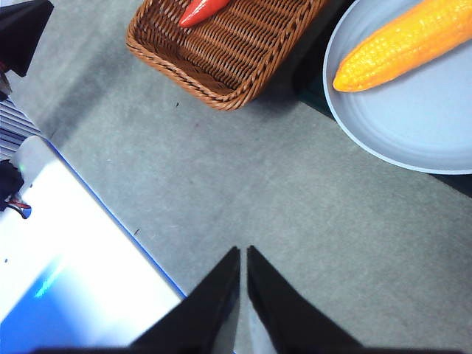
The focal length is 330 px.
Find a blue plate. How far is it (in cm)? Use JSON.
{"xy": [413, 125], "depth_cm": 28.5}
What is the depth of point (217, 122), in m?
0.375
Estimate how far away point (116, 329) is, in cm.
35.1
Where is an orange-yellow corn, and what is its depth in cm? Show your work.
Pixel: (405, 46)
Endpoints: (390, 21), (415, 67)
Size in the image = √((415 - 390)² + (67 - 21)²) = 52 px
True size ≈ 4.3 cm
Depth = focal length × true size / size in the image = 330 × 4.3 / 52 = 27.3 cm
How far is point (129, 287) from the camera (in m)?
0.359
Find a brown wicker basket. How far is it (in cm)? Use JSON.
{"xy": [229, 55], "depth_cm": 39.1}
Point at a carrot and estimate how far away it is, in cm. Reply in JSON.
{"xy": [203, 11], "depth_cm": 40.6}
